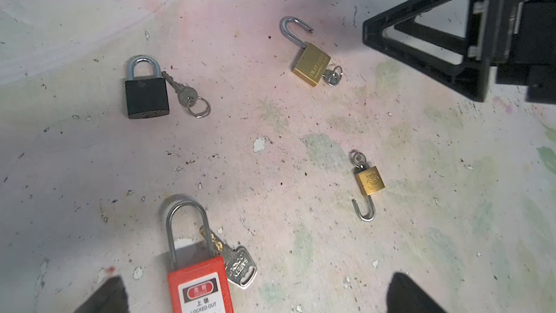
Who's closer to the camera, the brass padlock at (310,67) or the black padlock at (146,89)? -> The black padlock is nearer.
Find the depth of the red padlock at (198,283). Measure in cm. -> Roughly 20.7 centimetres.
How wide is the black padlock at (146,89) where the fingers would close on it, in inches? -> Around 1.3 inches across.
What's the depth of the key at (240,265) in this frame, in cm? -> About 23.4 centimetres.
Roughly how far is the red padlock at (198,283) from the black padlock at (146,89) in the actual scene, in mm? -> About 141 millimetres.
